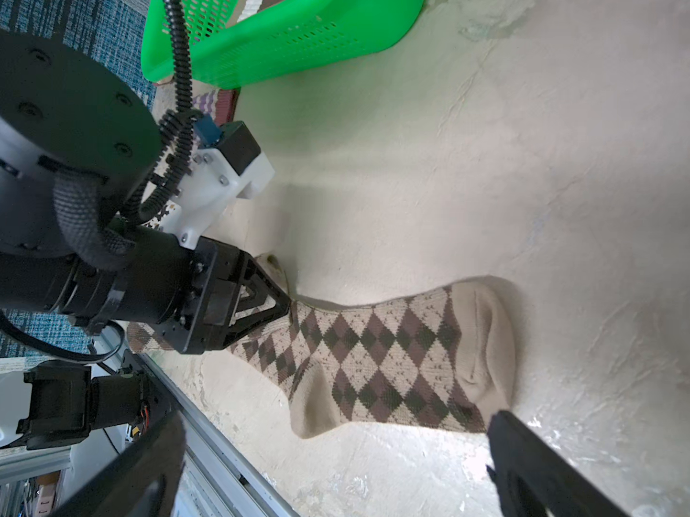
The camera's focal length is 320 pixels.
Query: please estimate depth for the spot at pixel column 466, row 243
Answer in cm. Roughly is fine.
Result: 21 cm from the camera.
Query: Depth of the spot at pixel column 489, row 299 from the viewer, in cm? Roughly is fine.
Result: About 19 cm from the camera.
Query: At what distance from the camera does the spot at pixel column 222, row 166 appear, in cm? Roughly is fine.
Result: It's 22 cm away.
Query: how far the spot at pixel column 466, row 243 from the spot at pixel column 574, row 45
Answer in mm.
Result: Looks like 118 mm.
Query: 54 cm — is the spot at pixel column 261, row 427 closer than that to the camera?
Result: Yes
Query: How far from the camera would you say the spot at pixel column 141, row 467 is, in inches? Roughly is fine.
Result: Its depth is about 3 in.
